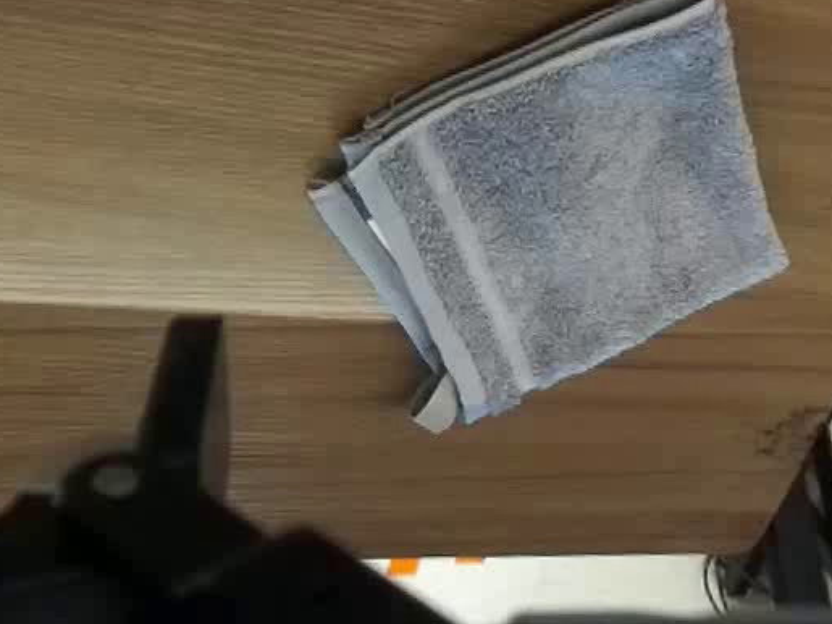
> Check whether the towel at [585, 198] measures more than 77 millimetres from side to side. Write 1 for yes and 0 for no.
1
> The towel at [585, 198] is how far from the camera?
20.5 inches
